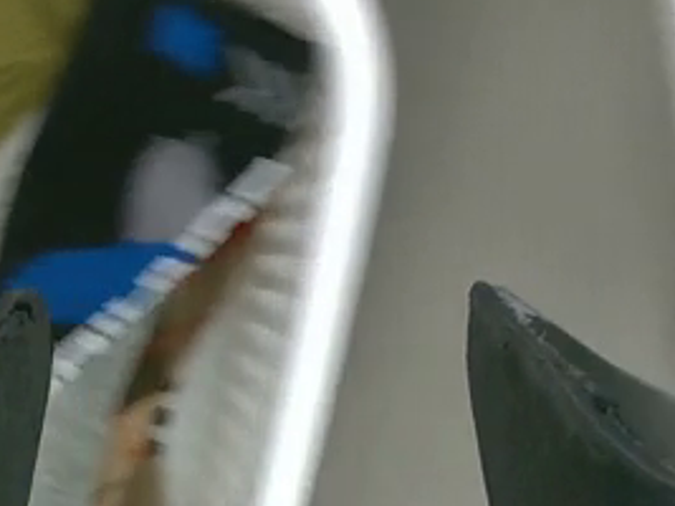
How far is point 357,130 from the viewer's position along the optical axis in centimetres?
26.5

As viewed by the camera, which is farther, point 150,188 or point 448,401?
point 448,401

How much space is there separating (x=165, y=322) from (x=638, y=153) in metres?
0.176

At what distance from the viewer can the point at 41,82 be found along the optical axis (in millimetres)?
300

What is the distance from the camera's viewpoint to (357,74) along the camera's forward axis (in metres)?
0.265

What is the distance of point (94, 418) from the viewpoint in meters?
0.320

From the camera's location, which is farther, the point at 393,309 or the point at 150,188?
the point at 393,309

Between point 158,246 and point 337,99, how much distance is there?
0.064m

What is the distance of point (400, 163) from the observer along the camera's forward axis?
351 mm

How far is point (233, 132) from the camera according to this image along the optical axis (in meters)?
0.281

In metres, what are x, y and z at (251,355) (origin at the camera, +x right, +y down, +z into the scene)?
(-0.027, 0.032, 0.310)

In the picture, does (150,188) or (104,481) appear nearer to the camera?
(150,188)

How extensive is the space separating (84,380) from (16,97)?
0.093m

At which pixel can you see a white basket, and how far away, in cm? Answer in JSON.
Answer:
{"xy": [337, 82], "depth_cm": 26.5}

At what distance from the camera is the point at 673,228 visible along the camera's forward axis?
0.361 metres

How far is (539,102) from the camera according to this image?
354 millimetres

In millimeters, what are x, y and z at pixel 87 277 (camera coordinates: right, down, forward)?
(-69, 6, 266)

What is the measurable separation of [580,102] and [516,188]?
0.124 feet

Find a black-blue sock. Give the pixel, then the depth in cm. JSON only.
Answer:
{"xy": [122, 158], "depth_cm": 28.3}
